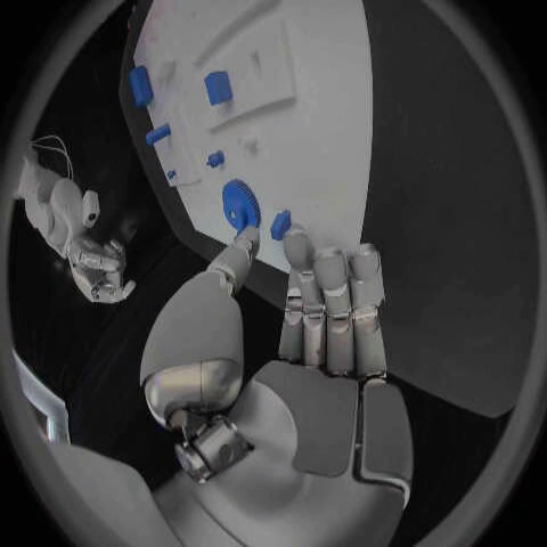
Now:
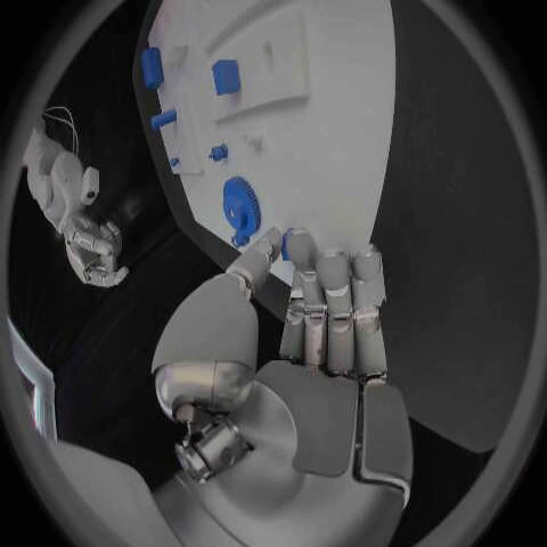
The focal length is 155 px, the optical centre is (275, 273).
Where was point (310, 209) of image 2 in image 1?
[306, 200]
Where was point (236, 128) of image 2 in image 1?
[230, 134]
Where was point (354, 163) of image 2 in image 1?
[343, 152]
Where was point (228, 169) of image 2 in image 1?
[226, 173]
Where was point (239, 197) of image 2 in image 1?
[239, 199]
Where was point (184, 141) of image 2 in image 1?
[179, 153]
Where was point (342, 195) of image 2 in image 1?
[334, 183]
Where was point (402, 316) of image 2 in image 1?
[403, 289]
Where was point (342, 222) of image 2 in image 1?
[337, 208]
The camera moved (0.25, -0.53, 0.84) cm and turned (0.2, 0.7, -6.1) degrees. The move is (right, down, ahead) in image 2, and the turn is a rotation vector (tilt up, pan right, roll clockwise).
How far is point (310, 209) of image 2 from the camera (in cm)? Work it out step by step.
Match in image 1: (306, 200)
Lens distortion: too large to triangulate
Depth ≈ 11.5 cm
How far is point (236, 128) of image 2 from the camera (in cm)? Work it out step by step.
Match in image 1: (230, 134)
Lens distortion: too large to triangulate
Depth ≈ 11.3 cm
